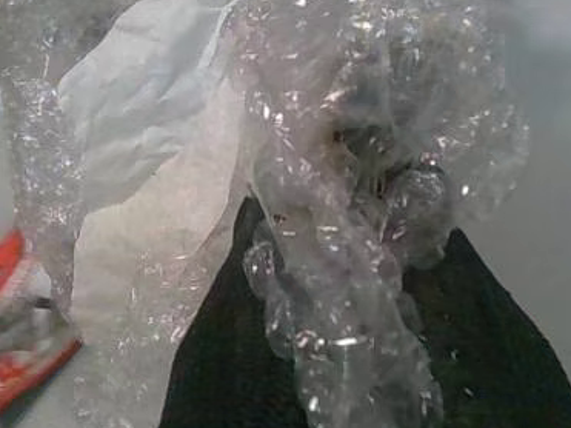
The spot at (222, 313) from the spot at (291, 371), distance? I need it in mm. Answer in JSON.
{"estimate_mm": 10}
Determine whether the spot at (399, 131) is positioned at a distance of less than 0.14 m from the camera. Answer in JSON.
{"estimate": true}
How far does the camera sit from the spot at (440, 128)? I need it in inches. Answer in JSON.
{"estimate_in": 3.0}
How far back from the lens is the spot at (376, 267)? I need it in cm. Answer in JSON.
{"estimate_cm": 6.7}
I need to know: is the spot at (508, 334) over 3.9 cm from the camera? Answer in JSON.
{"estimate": true}
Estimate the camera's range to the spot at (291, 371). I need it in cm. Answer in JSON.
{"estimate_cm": 6.5}
